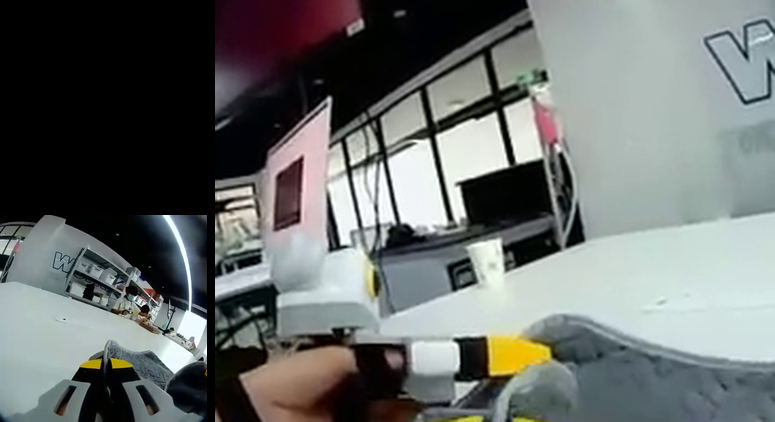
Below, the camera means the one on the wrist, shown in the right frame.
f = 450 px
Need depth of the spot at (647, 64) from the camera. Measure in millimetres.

around 2476 mm

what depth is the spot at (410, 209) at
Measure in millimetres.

around 5292 mm

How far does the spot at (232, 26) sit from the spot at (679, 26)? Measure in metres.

around 2.540 m

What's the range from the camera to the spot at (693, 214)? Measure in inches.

around 98.9 in

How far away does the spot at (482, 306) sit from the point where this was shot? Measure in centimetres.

around 68.4 cm

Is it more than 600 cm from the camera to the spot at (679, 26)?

no

